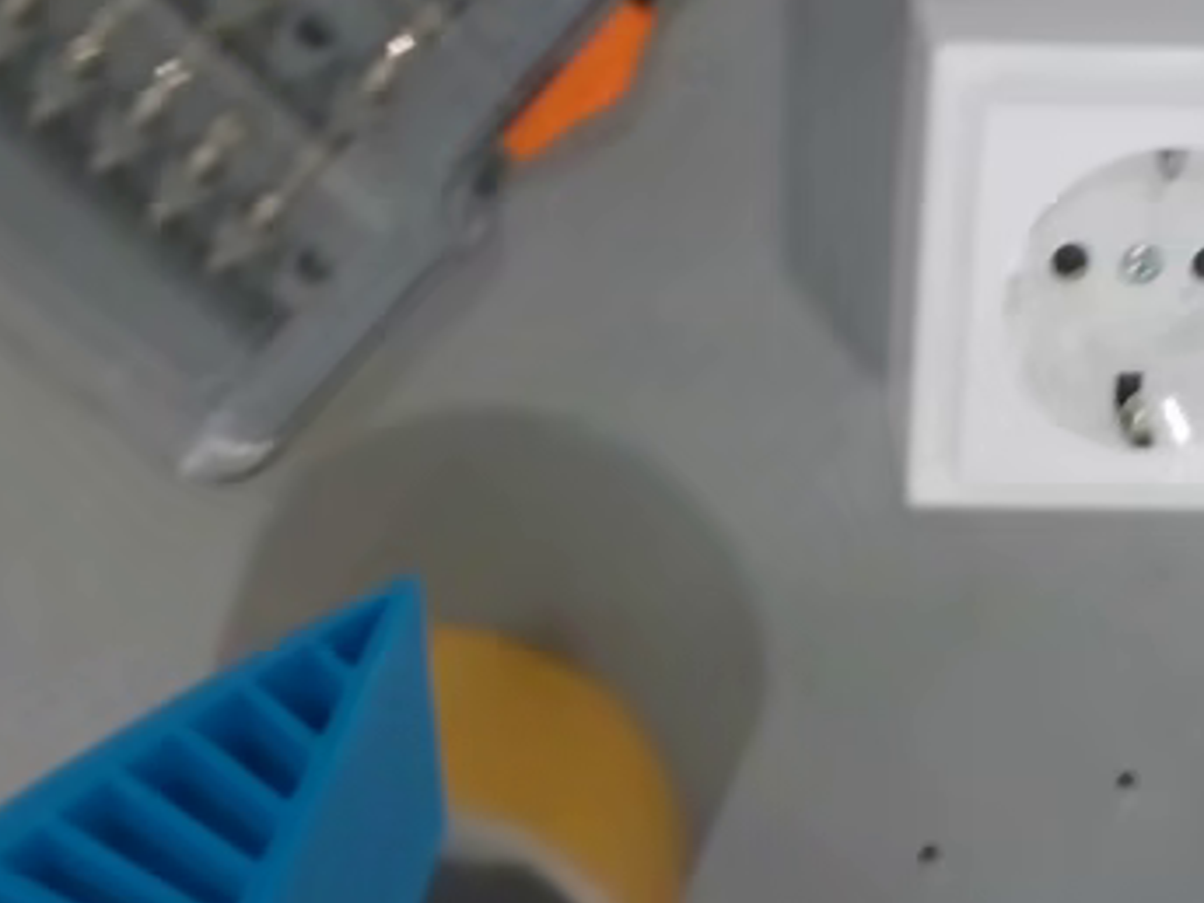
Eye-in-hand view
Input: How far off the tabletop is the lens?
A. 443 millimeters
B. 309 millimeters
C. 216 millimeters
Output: B
